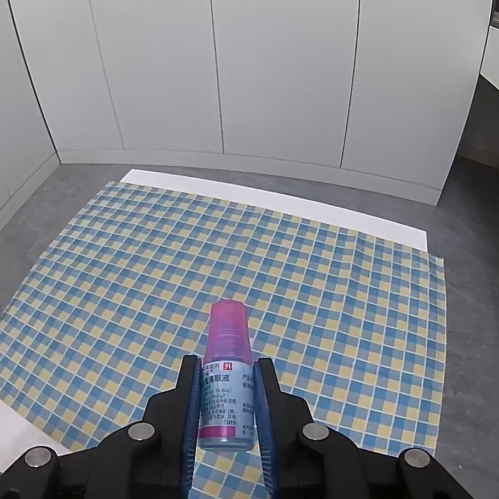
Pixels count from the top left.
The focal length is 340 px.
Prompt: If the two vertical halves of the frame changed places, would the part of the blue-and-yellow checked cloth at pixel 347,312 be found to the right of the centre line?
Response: no

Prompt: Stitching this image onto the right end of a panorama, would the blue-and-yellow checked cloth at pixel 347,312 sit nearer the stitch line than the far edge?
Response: no

